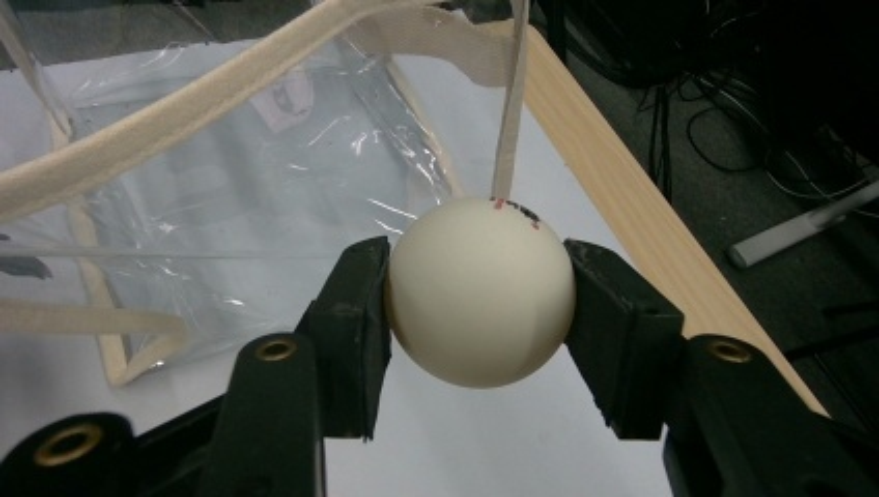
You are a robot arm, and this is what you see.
- Would you mind estimating how wide the smooth cream ball is? In centimeters, please. Digits only.
= 3.5
